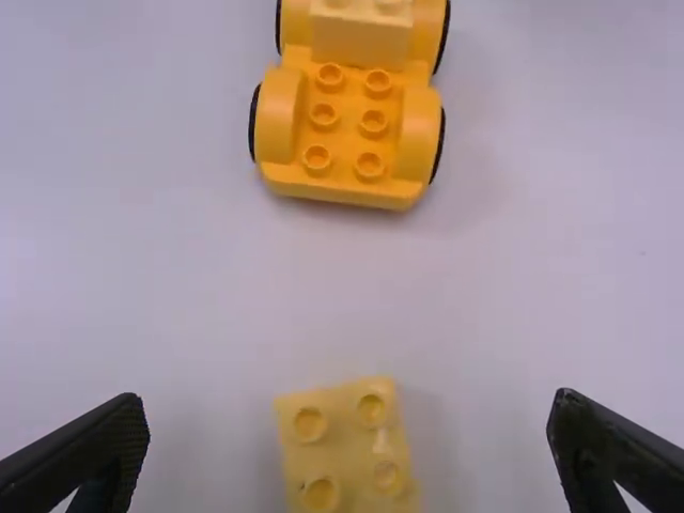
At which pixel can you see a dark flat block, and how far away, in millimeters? not in this picture
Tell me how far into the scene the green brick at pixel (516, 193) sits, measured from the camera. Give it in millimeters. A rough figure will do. not in this picture
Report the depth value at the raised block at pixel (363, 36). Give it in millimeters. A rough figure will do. about 132 millimetres
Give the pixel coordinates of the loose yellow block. (347, 450)
